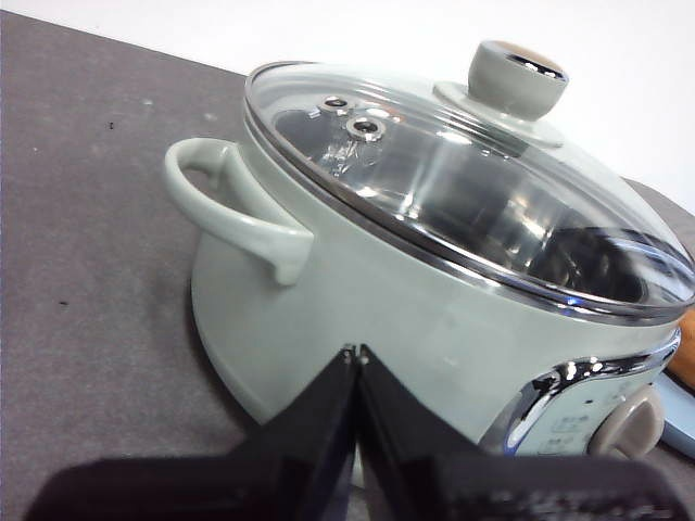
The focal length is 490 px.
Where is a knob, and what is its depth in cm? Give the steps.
Position in the image: (515, 80)
Opposite edges: (471, 62), (557, 98)
Span in pixels = sqrt((557 - 471)**2 + (98 - 62)**2) = 93 px
True span ~ 4.4 cm
Depth = focal length * true span / span in pixels = 490 * 4.4 / 93 = 23.2 cm
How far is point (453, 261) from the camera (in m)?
0.169
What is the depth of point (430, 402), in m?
0.193
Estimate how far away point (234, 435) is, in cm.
24.0
